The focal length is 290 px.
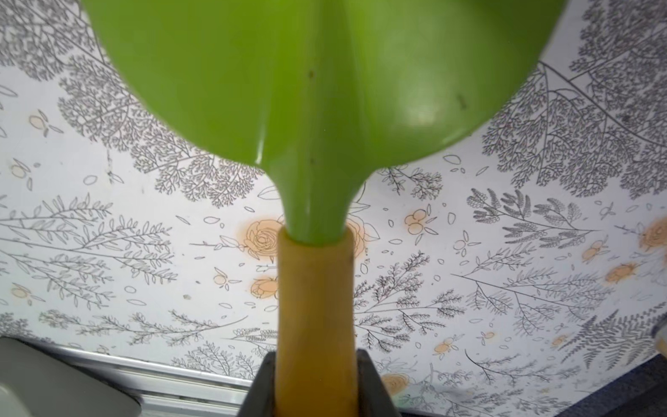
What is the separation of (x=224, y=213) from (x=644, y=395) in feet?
1.763

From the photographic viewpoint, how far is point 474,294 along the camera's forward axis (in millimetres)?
226

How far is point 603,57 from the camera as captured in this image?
0.145m

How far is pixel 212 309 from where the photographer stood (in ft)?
0.628

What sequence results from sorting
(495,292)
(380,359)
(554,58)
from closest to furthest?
(554,58) → (495,292) → (380,359)

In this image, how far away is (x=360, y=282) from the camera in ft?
0.656

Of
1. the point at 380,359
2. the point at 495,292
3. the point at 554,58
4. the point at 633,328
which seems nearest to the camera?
the point at 554,58

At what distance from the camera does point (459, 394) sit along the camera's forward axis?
0.311 metres

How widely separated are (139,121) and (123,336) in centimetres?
15.1

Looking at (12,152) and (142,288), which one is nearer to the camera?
(12,152)

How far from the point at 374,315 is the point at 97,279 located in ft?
0.611

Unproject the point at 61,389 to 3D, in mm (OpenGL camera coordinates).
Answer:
(-190, -117, -186)

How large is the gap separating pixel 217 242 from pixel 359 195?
8.7 cm

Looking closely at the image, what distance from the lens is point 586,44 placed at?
14.0 centimetres

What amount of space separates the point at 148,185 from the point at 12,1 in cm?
7.7

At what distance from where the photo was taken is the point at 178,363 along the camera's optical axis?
0.710 ft

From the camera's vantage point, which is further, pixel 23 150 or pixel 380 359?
pixel 380 359

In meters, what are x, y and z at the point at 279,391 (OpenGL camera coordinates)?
(-0.013, -0.041, -0.068)

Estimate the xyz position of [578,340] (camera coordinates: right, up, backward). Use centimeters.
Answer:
(23.0, -11.6, -28.8)

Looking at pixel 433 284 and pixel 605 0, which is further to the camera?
pixel 433 284

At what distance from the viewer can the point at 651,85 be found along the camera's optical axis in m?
0.158

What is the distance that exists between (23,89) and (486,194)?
233mm

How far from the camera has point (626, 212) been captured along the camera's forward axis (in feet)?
0.672
